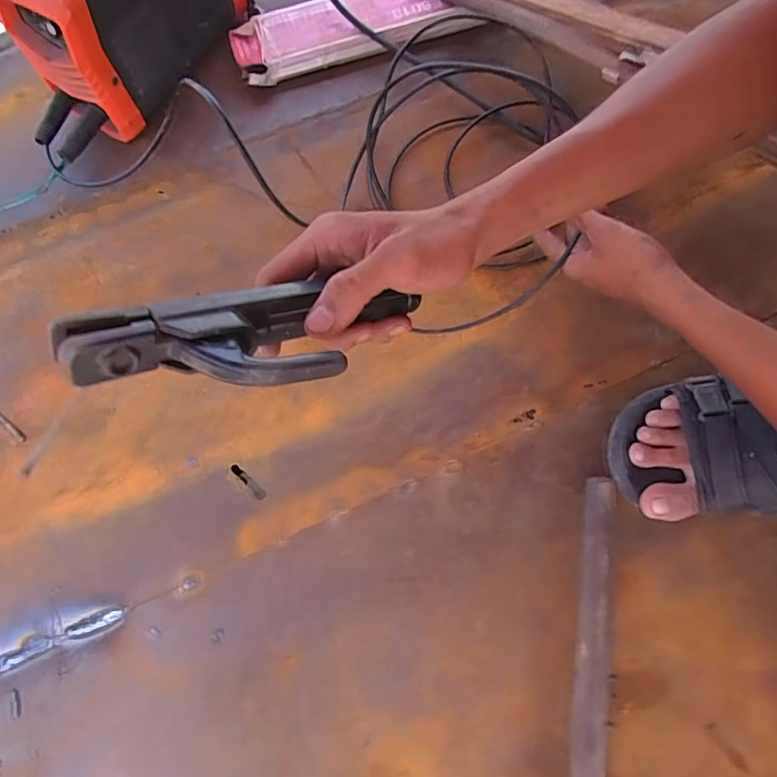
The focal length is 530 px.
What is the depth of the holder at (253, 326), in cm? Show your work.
Endpoints: (52, 351), (419, 302)
Physical size ≈ 17.6 cm
Size in the image = √((419 - 52)² + (351 - 302)²) = 370 px
Depth = focal length · physical size / size in the image = 530 · 17.6 / 370 = 25.2 cm
